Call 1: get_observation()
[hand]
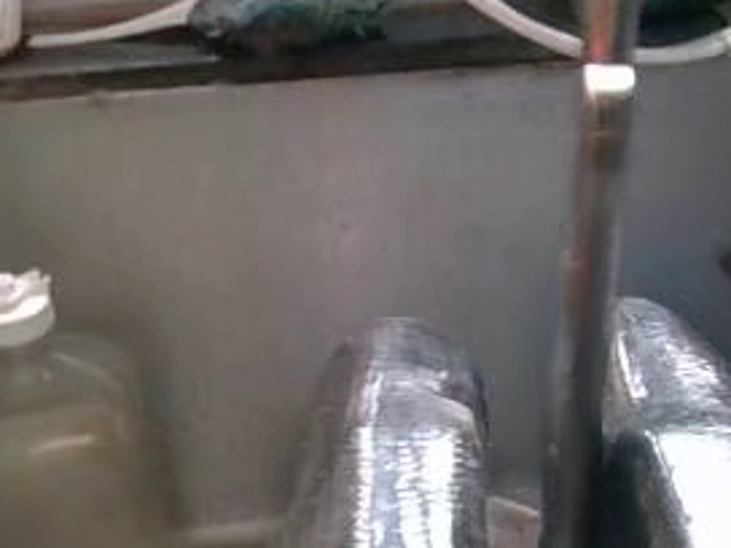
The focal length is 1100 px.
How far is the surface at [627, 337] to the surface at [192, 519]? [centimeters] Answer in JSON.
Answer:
{"answer_cm": 43.6}
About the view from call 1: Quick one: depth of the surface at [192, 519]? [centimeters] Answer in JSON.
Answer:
{"answer_cm": 49.5}
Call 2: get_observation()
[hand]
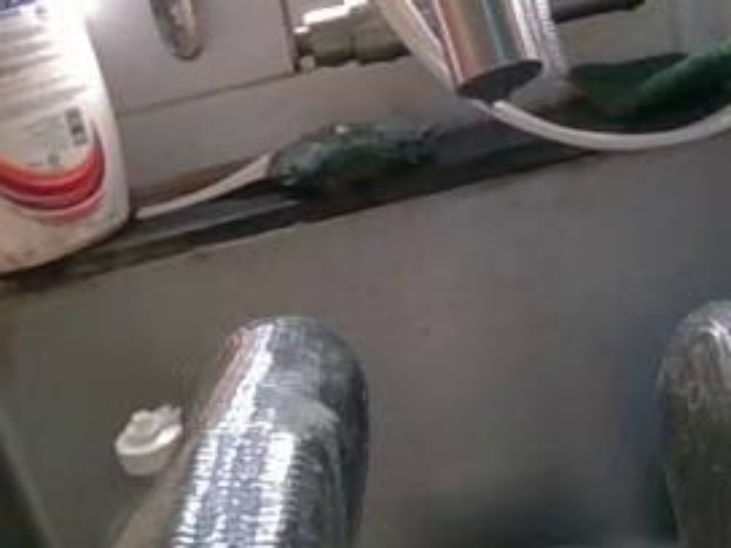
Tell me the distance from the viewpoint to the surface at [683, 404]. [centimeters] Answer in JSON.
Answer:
{"answer_cm": 9.0}
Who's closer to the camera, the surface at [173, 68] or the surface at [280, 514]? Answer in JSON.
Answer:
{"answer": "surface at [280, 514]"}
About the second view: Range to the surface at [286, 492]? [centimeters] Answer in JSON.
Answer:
{"answer_cm": 6.9}
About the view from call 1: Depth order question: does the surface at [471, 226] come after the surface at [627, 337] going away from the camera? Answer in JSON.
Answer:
{"answer": true}
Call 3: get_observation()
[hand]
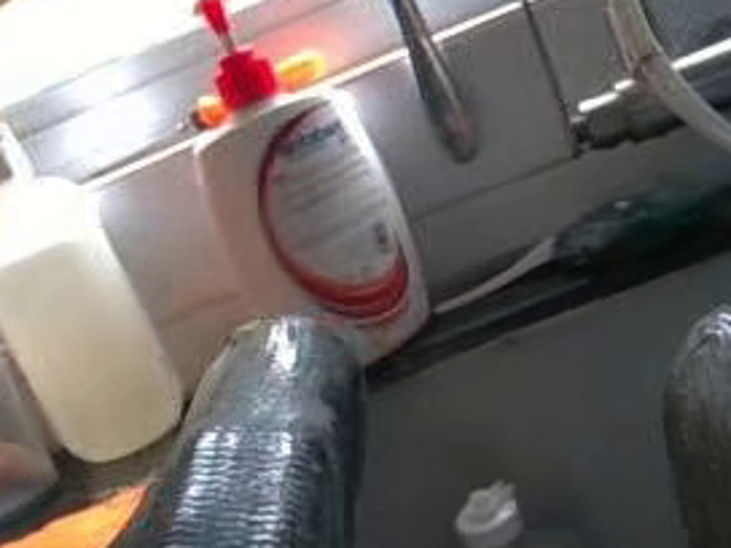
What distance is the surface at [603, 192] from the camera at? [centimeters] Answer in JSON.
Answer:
{"answer_cm": 54.4}
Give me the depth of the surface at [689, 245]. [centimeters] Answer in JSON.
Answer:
{"answer_cm": 49.5}
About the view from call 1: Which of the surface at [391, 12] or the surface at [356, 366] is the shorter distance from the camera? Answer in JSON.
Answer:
{"answer": "surface at [356, 366]"}
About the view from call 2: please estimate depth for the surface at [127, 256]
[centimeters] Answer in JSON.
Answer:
{"answer_cm": 48.5}
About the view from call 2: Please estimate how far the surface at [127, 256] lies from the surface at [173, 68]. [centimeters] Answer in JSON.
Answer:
{"answer_cm": 9.9}
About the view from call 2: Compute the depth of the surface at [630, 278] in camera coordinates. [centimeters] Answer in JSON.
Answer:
{"answer_cm": 49.4}
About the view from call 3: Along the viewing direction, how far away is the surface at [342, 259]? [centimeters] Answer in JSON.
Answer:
{"answer_cm": 51.4}
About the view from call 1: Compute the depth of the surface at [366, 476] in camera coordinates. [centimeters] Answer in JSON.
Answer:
{"answer_cm": 6.8}
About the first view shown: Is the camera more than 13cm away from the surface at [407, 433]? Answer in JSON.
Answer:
{"answer": false}
